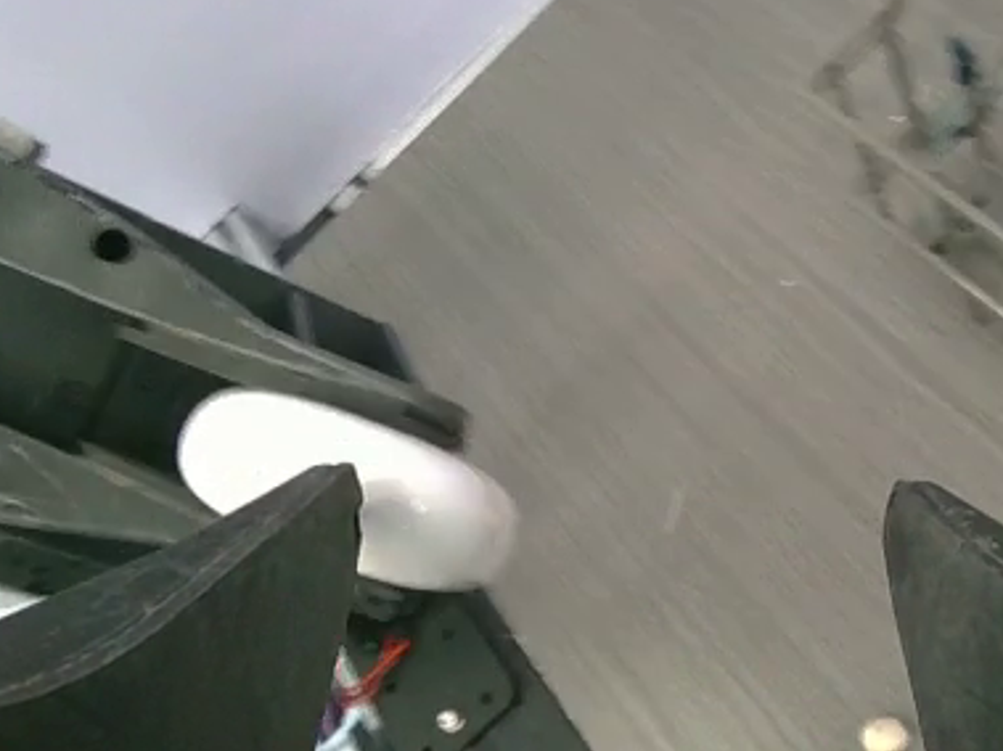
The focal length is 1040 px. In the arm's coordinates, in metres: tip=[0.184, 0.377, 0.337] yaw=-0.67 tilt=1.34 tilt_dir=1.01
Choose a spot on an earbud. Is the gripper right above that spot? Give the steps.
Earbud: pixel (887, 739)
Where the gripper would land: (955, 736)
Offset right in the picture ≈ -0.025 m
Offset up in the picture ≈ -0.001 m
Picture right, in the arm's axes = (cos(yaw), sin(yaw)) = (cos(-0.67), sin(-0.67)) = (0.784, -0.621)
Picture up, in the arm's axes = (-sin(yaw), cos(yaw)) = (0.621, 0.784)
Move = offset right × picture right + offset up × picture up = -0.025 × (0.784, -0.621) + (-0.001) × (0.621, 0.784) = (-0.020, 0.015) m
New position = tip + move = (0.184, 0.377) + (-0.020, 0.015) = (0.164, 0.392) m
Distance to move = √((-0.020)² + 0.015²) = 0.025 m
Lined up (within 0.02 m)? 0.025 ≥ 0.02, so no
